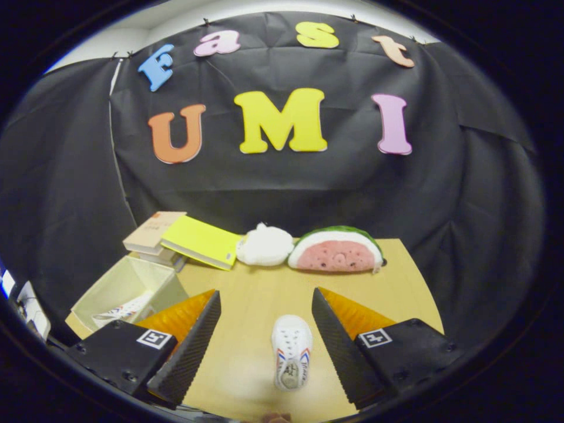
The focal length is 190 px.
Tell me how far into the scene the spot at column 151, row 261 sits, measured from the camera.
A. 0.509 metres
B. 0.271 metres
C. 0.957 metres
A
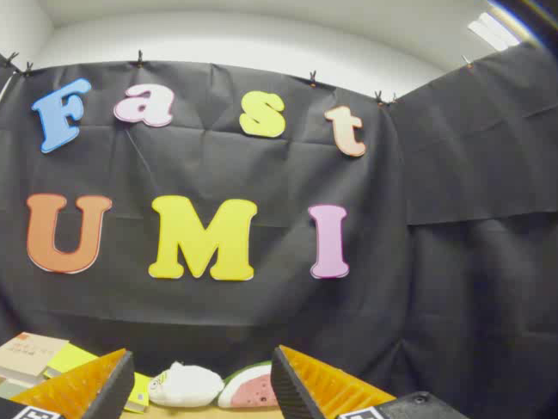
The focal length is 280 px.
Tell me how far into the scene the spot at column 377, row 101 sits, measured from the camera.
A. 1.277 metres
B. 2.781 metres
A
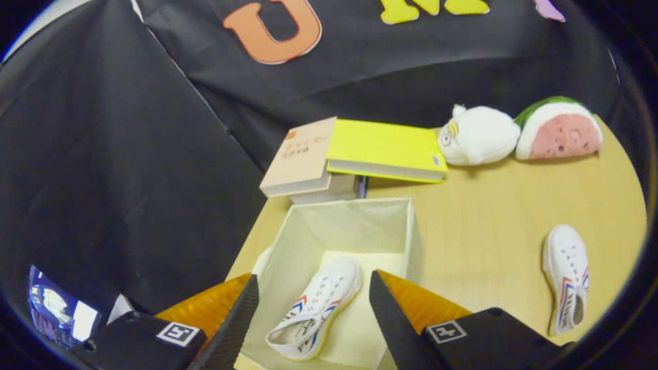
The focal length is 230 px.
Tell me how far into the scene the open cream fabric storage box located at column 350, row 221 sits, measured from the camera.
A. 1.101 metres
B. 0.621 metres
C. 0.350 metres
C
